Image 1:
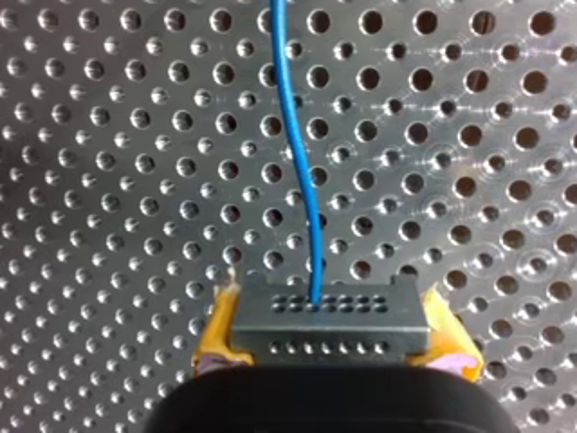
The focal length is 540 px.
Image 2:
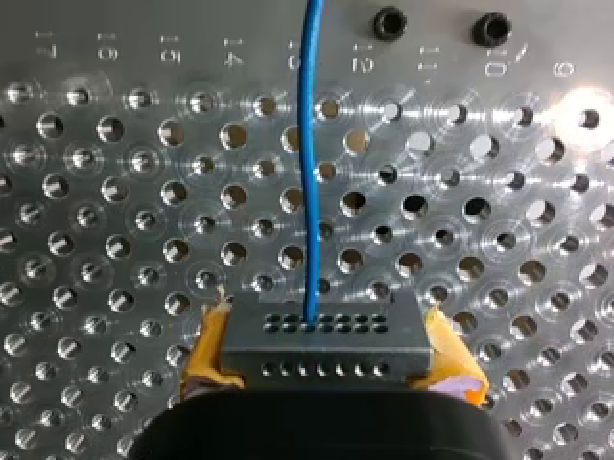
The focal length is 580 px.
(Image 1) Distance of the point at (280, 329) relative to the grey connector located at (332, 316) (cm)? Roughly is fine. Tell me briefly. 1 centimeter
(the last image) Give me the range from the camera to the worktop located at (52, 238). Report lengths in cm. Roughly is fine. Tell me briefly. Somewhere near 20 centimeters.
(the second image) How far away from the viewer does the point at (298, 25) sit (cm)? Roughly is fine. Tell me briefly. Approximately 18 centimeters.
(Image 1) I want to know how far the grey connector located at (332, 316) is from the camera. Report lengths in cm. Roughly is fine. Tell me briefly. 12 centimeters.
